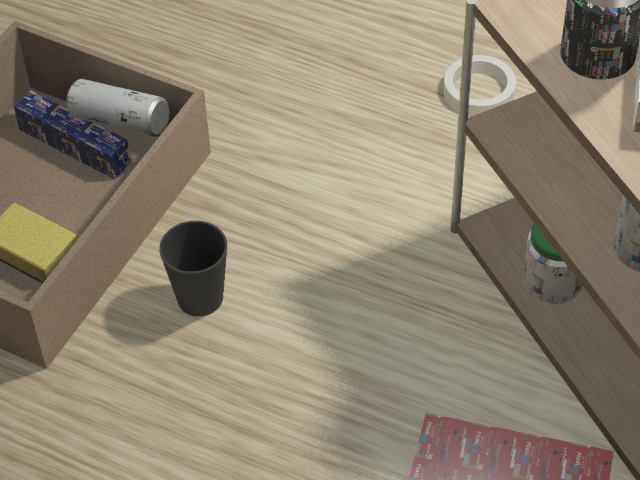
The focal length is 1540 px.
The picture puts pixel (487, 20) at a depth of one hundred sixty-nine centimetres.
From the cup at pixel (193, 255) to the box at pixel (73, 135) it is twenty-seven centimetres.
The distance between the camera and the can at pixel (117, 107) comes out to two hundred two centimetres.
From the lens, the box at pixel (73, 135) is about two hundred six centimetres away.
